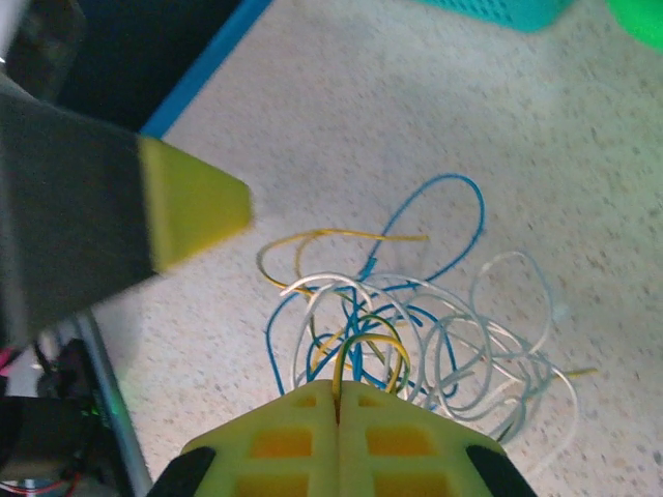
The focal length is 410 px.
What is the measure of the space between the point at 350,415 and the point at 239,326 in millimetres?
261

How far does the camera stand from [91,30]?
461mm

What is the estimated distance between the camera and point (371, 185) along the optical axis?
12.09 inches

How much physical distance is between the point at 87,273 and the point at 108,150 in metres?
0.029

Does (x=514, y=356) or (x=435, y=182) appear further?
(x=435, y=182)

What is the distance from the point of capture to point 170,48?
1.704 ft

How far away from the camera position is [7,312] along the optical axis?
0.088 m

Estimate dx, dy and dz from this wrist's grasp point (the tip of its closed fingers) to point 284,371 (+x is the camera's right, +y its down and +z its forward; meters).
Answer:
(-0.036, 0.049, 0.192)

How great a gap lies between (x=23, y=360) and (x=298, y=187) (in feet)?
1.308

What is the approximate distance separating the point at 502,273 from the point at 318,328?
12.6 cm

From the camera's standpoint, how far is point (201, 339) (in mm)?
336

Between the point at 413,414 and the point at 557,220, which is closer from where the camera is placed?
the point at 413,414

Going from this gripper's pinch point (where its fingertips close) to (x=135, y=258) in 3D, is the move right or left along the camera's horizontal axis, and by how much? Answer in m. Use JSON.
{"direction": "left", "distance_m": 0.049}

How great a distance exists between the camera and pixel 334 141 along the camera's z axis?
344 millimetres

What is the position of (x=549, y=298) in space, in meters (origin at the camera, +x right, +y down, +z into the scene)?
(0.117, 0.025, 0.218)

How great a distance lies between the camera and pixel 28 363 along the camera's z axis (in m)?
0.461

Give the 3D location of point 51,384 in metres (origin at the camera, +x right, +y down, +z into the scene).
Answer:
(-0.283, 0.133, 0.403)

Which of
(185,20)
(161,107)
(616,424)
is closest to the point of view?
(616,424)

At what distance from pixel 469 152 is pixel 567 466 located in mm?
190

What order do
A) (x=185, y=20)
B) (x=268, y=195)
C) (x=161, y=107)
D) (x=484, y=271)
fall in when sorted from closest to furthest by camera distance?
(x=484, y=271)
(x=268, y=195)
(x=185, y=20)
(x=161, y=107)

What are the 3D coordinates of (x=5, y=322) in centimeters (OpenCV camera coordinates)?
(-7.2, 1.5, 8.8)

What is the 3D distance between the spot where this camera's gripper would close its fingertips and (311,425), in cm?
2.3

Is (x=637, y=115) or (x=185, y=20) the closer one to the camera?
(x=637, y=115)

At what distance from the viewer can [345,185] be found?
320 mm

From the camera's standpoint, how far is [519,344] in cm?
21.7

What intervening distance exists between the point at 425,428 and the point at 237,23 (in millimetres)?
571

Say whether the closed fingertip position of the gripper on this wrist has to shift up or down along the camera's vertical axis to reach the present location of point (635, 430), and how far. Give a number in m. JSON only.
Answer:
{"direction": "down", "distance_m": 0.046}
